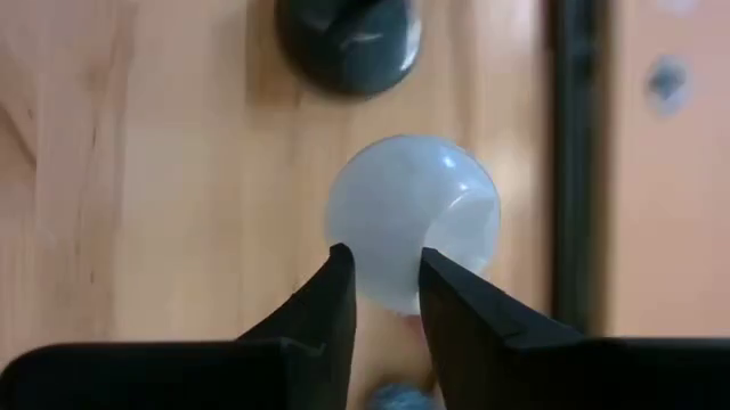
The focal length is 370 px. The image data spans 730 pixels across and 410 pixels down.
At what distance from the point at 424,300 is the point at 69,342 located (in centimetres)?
30.3

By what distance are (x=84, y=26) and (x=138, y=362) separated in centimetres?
34.4

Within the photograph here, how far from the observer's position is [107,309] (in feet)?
0.93

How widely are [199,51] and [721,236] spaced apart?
76.2 cm

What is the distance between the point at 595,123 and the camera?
480mm

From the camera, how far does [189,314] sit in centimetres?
30.3

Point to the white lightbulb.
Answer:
(412, 216)

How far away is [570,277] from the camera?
452 millimetres

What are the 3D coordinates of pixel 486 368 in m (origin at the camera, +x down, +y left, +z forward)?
(0.027, -0.021, 0.062)

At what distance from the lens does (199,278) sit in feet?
1.00

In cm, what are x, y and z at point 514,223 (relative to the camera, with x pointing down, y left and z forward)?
(2.1, -17.6, 42.9)

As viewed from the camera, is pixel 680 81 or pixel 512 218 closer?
pixel 512 218

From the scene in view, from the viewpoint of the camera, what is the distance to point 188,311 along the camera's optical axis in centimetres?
30.3

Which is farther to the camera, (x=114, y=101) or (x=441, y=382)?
(x=114, y=101)

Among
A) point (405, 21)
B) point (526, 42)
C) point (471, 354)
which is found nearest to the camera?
point (471, 354)

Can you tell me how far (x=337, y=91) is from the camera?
339 mm

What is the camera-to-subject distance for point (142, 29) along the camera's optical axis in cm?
29.2

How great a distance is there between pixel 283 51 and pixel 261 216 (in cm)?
15.0
